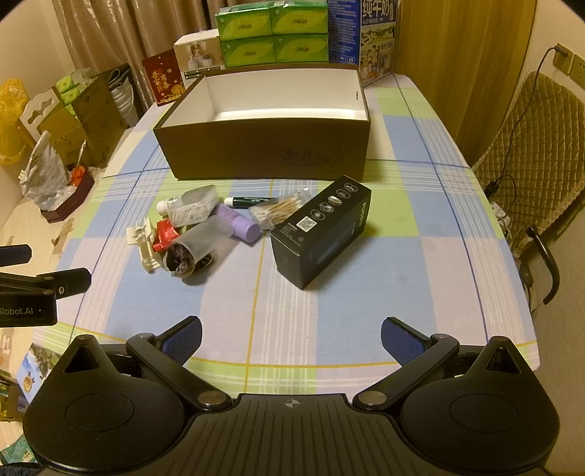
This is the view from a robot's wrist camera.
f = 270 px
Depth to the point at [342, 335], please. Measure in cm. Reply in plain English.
From the lens, the point at [342, 335] is about 29.5 centimetres away.
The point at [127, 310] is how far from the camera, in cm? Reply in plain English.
From the look of it, the point at [127, 310] is 32.6 centimetres from the camera.
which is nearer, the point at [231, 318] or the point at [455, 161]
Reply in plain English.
Weighing the point at [231, 318] against the point at [455, 161] for camera distance, the nearer is the point at [231, 318].
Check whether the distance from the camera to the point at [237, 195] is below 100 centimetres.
Yes
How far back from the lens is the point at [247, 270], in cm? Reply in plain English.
The camera is separated from the point at [247, 270] by 35.3 centimetres.
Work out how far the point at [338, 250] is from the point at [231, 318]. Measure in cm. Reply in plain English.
As the crow flies, the point at [338, 250] to the point at [231, 318] is 15.6 centimetres.
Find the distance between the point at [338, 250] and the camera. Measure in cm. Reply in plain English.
Looking through the camera, the point at [338, 250] is about 34.2 centimetres away.
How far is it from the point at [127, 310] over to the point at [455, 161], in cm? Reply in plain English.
Measured in 3D, the distance from the point at [127, 310] to the point at [455, 161] is 62.8 centimetres.
